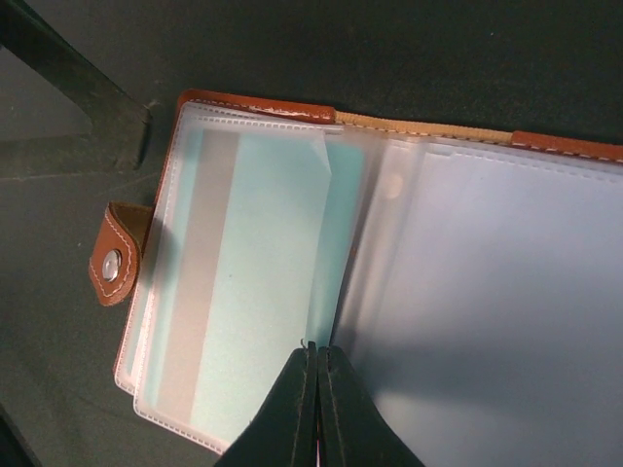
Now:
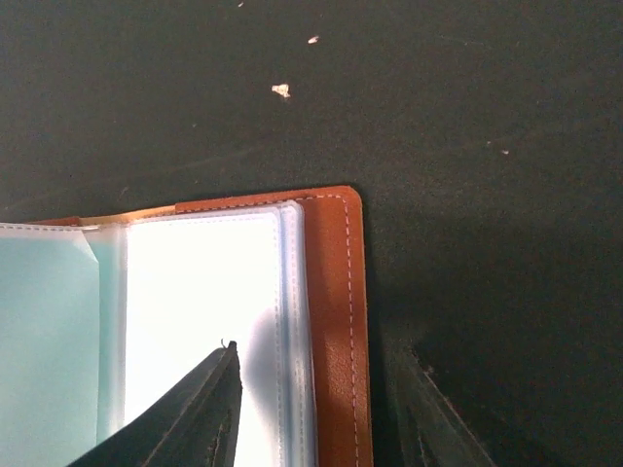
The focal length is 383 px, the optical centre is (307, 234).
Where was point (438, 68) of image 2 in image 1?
out of view
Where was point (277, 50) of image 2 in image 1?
out of view
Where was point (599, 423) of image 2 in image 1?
out of view
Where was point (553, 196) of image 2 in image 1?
out of view
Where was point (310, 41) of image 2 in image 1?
out of view
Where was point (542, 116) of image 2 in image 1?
out of view
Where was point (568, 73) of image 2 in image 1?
out of view
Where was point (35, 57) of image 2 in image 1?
out of view
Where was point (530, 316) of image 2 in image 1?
out of view
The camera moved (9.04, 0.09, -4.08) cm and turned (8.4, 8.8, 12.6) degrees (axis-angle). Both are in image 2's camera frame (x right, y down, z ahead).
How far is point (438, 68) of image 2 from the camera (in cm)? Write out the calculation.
Same point in image 1: out of view, so can't triangulate
Depth by eye ≈ 10.3 cm
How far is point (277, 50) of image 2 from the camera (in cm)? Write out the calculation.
Same point in image 1: out of view, so can't triangulate
Depth by eye ≈ 12.1 cm
